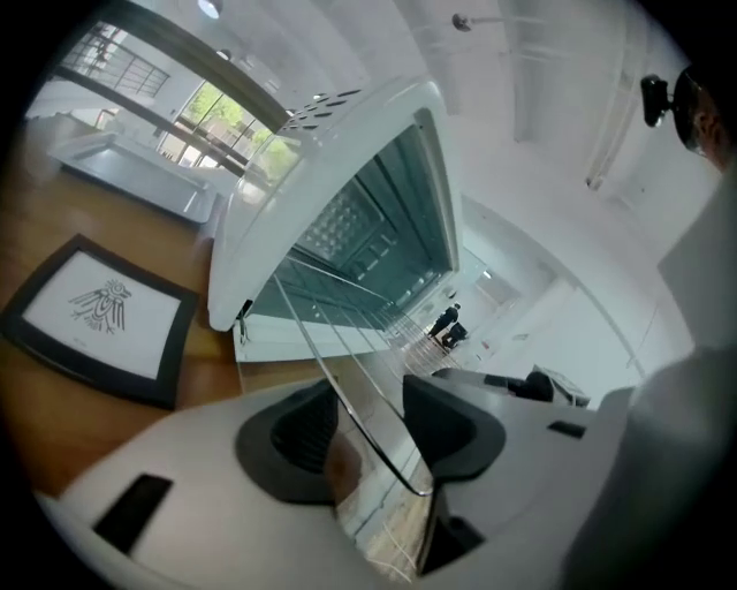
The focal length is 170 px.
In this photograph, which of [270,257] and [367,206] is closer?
[270,257]

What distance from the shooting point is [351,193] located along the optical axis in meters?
0.353

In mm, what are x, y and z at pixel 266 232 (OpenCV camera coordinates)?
(-66, -38, 99)

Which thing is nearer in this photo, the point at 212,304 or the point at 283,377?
the point at 212,304

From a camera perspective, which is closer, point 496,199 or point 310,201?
point 310,201

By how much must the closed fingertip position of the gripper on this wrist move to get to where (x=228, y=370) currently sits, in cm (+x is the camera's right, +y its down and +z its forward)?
(-12.8, 1.4, 0.6)

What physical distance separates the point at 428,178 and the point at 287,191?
0.125 meters

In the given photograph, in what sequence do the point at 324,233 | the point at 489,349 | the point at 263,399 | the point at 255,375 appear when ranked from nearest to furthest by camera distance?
1. the point at 263,399
2. the point at 255,375
3. the point at 324,233
4. the point at 489,349

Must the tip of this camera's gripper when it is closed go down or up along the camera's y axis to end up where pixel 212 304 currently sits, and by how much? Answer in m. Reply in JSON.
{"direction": "up", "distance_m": 0.043}

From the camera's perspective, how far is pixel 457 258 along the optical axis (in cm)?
29.9

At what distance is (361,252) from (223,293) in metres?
0.405

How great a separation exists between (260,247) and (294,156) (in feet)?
0.224

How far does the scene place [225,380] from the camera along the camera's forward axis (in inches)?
4.29

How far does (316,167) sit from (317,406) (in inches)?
5.27

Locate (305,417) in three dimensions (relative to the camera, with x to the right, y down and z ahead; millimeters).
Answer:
(-32, 64, 74)

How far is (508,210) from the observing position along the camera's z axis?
153.5 centimetres

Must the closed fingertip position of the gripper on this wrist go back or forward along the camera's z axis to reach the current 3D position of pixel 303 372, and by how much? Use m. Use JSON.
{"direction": "forward", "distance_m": 0.071}

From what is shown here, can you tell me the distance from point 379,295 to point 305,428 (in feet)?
1.181

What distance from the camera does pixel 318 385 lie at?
9.3cm

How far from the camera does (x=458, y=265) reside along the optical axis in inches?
12.91

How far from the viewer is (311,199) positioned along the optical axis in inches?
3.83

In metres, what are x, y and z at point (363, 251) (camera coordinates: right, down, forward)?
(-0.017, -0.114, 0.484)

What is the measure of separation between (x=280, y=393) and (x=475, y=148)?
3.247m

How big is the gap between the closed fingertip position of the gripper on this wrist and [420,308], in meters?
0.291

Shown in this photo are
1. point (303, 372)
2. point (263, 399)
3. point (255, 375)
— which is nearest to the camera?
point (263, 399)

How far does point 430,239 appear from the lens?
288mm

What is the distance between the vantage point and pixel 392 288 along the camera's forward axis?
1.350ft
